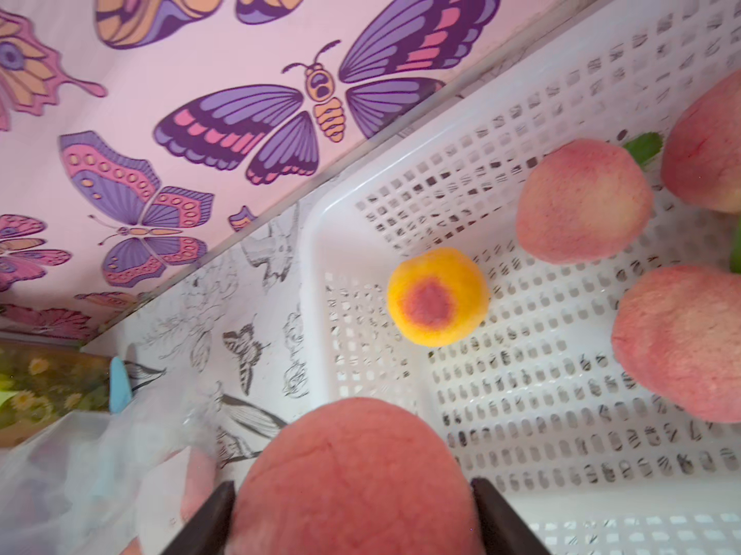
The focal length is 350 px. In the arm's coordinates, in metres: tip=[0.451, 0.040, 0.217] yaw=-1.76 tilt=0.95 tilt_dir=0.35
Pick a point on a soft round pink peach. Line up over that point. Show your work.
Soft round pink peach: at (357, 540)
Where the gripper would land: (355, 502)
Error right in the image: about 0.018 m
Error up in the image: about 0.000 m
Image right, in the arm's axes = (cos(yaw), sin(yaw)) = (cos(-1.76), sin(-1.76)) = (-0.188, -0.982)
Image up, in the arm's axes = (-sin(yaw), cos(yaw)) = (0.982, -0.188)
Move = error right * image right + error up * image up = 0.018 * (-0.188, -0.982) + 0.000 * (0.982, -0.188) = (-0.003, -0.018) m
Target = tip + move = (0.451, 0.040) + (-0.003, -0.018) = (0.448, 0.022) m
Distance to move = sqrt((-0.003)^2 + (-0.018)^2) = 0.018 m
Lined up to begin with (within 0.02 m)? 0.018 < 0.02, so yes
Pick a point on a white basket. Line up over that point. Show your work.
White basket: at (694, 519)
Where the gripper would land: (355, 502)
Error right in the image: about 0.089 m
Error up in the image: about -0.026 m
Image right, in the arm's axes = (cos(yaw), sin(yaw)) = (cos(-1.76), sin(-1.76)) = (-0.188, -0.982)
Image up, in the arm's axes = (-sin(yaw), cos(yaw)) = (0.982, -0.188)
Move = error right * image right + error up * image up = 0.089 * (-0.188, -0.982) + (-0.026) * (0.982, -0.188) = (-0.042, -0.083) m
Target = tip + move = (0.451, 0.040) + (-0.042, -0.083) = (0.409, -0.043) m
Distance to move = sqrt((-0.042)^2 + (-0.083)^2) = 0.093 m
Lined up to begin with (within 0.02 m)? 0.093 >= 0.02, so no
